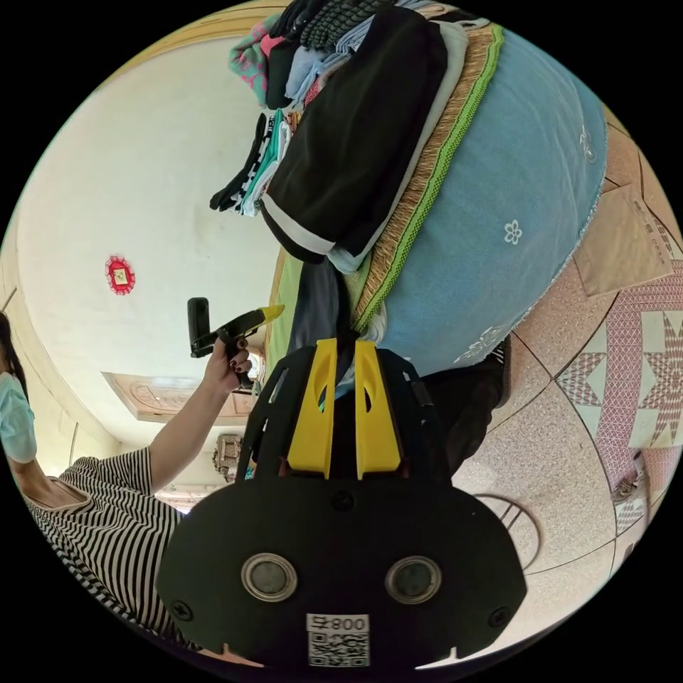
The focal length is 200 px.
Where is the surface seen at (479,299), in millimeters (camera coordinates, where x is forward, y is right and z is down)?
(189, 150, -51)

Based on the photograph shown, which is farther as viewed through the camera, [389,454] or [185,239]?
[185,239]

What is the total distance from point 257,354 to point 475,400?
1394mm

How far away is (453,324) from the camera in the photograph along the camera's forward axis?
214 mm

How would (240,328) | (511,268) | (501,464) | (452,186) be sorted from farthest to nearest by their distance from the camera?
1. (501,464)
2. (240,328)
3. (511,268)
4. (452,186)

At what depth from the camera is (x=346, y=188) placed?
13.7 centimetres

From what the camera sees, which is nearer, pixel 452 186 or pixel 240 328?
pixel 452 186

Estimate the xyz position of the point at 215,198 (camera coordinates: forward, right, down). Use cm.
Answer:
(40.4, -36.3, -41.3)

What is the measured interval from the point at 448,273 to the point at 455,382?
0.727ft

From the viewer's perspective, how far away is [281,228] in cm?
16.9

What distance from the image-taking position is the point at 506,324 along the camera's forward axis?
0.259m

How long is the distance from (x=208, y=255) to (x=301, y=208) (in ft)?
3.586

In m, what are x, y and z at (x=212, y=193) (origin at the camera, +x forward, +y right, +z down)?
(0.691, -0.653, -0.755)

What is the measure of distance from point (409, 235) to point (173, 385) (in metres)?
2.202

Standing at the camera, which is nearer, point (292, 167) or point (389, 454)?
point (389, 454)

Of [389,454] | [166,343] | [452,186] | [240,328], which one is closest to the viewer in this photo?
[389,454]

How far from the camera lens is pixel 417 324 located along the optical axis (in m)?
0.206

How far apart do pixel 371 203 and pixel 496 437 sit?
2.439 feet

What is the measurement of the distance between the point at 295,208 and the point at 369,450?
0.215 meters

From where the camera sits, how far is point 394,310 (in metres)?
0.198

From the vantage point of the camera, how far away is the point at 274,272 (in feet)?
3.703

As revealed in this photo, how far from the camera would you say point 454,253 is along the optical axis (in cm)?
15.4

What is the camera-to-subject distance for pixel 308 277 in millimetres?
400
